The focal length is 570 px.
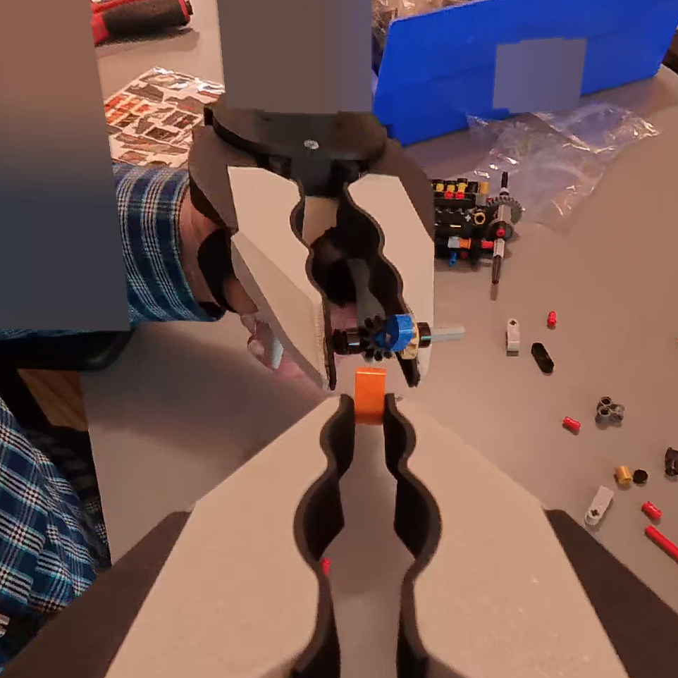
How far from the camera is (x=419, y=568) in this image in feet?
0.26

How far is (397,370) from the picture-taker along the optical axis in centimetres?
37.8

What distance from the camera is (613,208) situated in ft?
1.51

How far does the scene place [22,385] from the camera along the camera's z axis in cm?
46.8

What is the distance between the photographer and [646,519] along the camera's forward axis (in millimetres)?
284

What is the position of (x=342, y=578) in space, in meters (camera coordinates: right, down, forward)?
(0.002, 0.128, 0.283)

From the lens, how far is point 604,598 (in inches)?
2.80

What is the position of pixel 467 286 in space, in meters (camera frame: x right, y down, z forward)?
(0.094, -0.033, 0.421)

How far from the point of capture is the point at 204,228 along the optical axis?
281 mm

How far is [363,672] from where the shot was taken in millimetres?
249

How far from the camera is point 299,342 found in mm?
180

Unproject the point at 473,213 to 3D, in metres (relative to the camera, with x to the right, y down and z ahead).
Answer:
(0.099, -0.085, 0.430)
